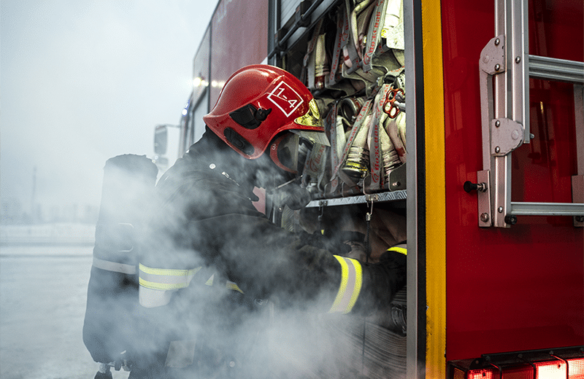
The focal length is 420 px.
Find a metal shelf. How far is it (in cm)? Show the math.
Location: (360, 199)
Opposite edges: (306, 205), (405, 194)
Size in pixels = sqrt((405 - 306)**2 + (205 - 194)**2) = 100 px
True size ~ 28.4 cm
Distance = focal length * true size / size in pixels = 420 * 28.4 / 100 = 119.3 cm
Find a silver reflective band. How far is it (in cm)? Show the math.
Location: (114, 266)
Opposite edges: (93, 262), (135, 270)
Size in pixels = sqrt((135 - 93)**2 + (270 - 262)**2) = 43 px
True size ~ 12.8 cm
Distance = focal length * true size / size in pixels = 420 * 12.8 / 43 = 125.0 cm
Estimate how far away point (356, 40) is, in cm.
144.5
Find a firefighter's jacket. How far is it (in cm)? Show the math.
Location: (231, 254)
Opposite edges: (150, 229), (358, 295)
Size in pixels = sqrt((358 - 150)**2 + (295 - 229)**2) = 218 px
True size ~ 50.2 cm
Distance = focal length * true size / size in pixels = 420 * 50.2 / 218 = 96.7 cm
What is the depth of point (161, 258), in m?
1.01
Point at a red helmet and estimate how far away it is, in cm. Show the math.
Location: (263, 109)
Opposite edges: (203, 118), (317, 106)
Size in pixels = sqrt((317 - 203)**2 + (118 - 106)**2) = 115 px
True size ~ 33.3 cm
Distance = focal length * true size / size in pixels = 420 * 33.3 / 115 = 121.6 cm
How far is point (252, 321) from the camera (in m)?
1.24
